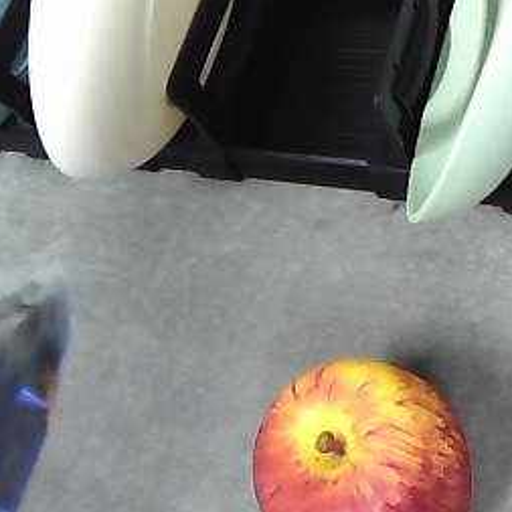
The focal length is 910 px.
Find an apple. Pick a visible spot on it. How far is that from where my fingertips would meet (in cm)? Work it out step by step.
Where the fingertips would meet: at (337, 298), depth ≈ 13.4 cm
Apple: at (359, 454), depth ≈ 29.7 cm
Forward = object depth - fingertip depth = 29.7 - 13.4 = 16.3 cm
Right of the fingertips ≈ 0.7 cm
Down from the fingertips ≈ 8.2 cm
Straight-line distance = sqrt(forward^2 + right^2 + down^2) = sqrt(16.3^2 + 0.7^2 + 8.2^2) = 18.3 cm
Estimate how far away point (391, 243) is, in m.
0.402
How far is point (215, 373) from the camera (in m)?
0.404
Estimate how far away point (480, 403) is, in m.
0.353
